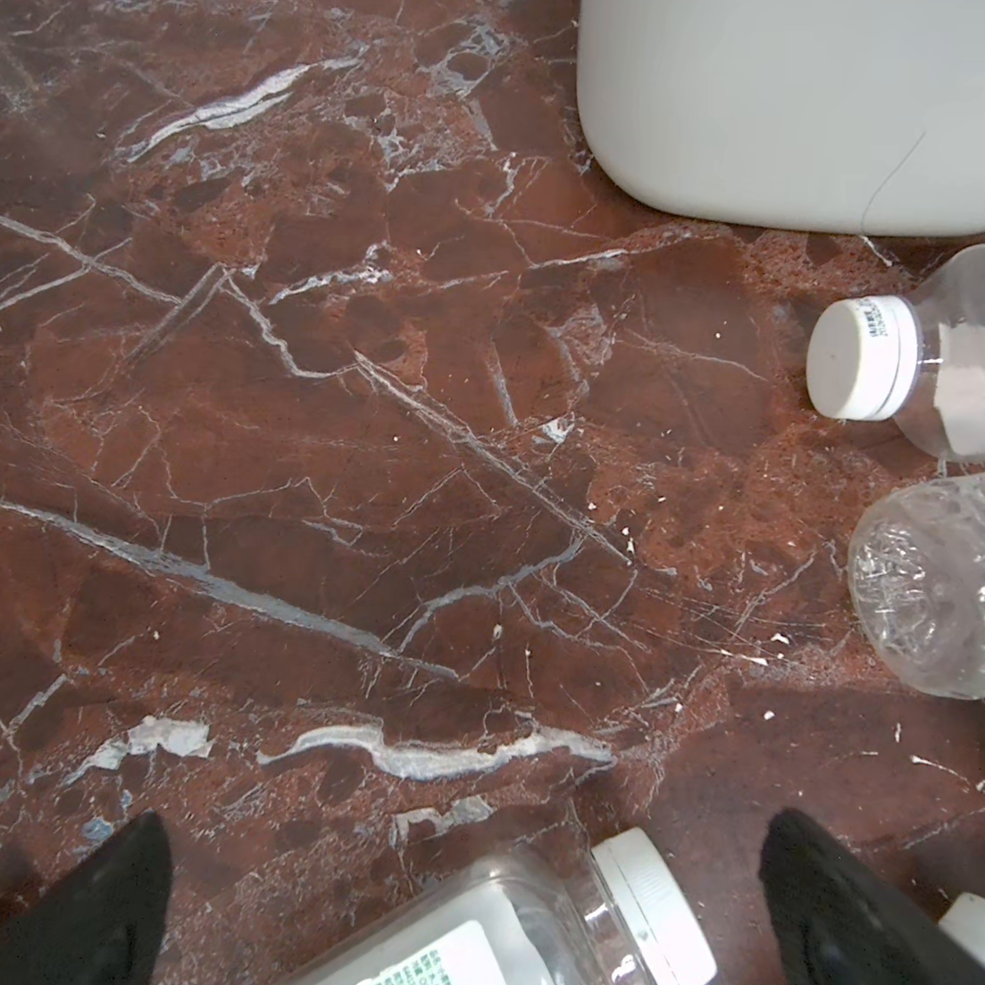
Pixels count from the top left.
Is it left or right that the white cap at x=646, y=895 needs to move in order to be horizontally centred in the image? Left
so is the white-capped bottle at x=521, y=958 more than 50 millimetres from the fingertips in a straight line or what? Yes
Does forward motion of 96 millimetres put the gripper's fingertips on the near side of the point level with the white cap at x=646, y=895? No
The gripper should line up with the white cap at x=646, y=895. Does that mean moving down or up in the image? Down
